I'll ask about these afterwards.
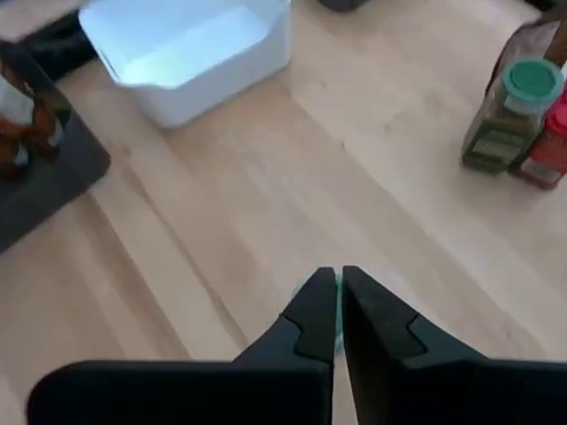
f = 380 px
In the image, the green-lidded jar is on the right.
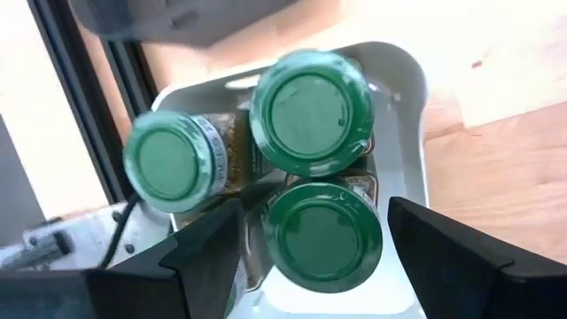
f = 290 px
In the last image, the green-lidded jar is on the left.
